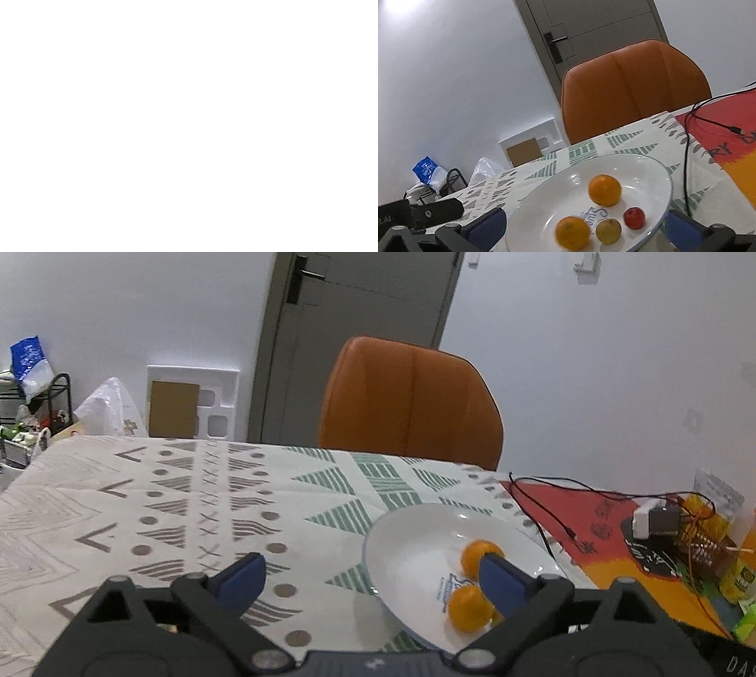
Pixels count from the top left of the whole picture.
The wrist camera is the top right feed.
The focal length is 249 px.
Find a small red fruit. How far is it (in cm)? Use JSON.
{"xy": [633, 217], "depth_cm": 25.1}
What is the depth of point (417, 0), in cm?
136.1
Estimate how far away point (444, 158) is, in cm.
186.8
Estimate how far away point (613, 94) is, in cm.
77.0
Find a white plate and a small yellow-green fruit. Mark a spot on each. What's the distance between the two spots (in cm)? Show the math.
White plate: at (657, 174), depth: about 28.4 cm
Small yellow-green fruit: at (608, 231), depth: about 24.7 cm
Difference across the image: about 8.3 cm
Depth difference = 28.4 - 24.7 = 3.7 cm
Straight-line distance = sqrt(difference across the image^2 + depth difference^2) = sqrt(8.3^2 + 3.7^2) = 9.1 cm
